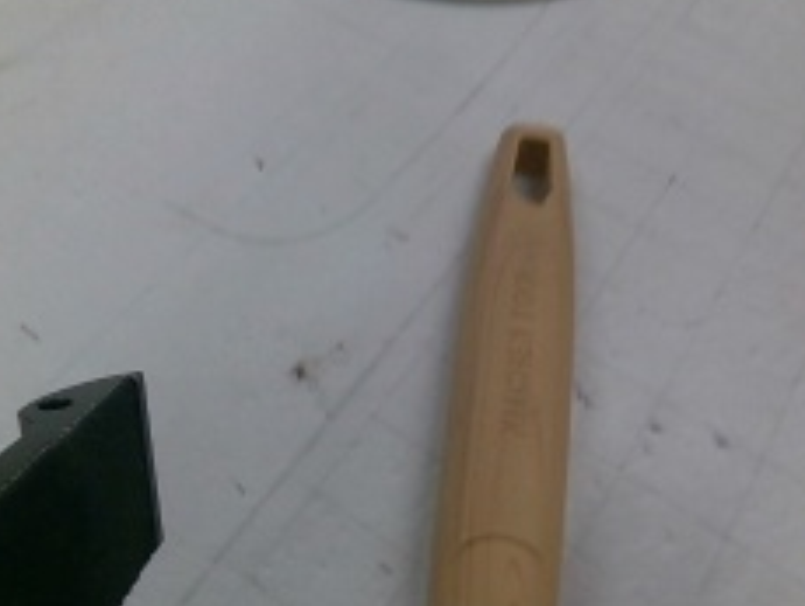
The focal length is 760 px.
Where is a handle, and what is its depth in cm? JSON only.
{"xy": [502, 492], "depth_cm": 12.8}
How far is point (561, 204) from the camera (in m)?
0.168
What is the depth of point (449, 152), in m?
0.191
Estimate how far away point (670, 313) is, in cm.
17.3
